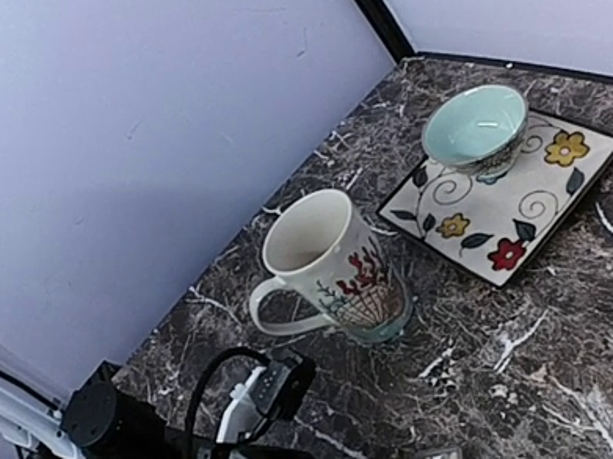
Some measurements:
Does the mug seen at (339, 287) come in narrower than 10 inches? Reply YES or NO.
YES
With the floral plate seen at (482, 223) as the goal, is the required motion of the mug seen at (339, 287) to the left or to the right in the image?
right
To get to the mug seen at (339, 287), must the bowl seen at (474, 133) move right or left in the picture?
left
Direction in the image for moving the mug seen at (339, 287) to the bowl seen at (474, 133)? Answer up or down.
up
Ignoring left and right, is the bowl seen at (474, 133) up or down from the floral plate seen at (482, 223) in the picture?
up
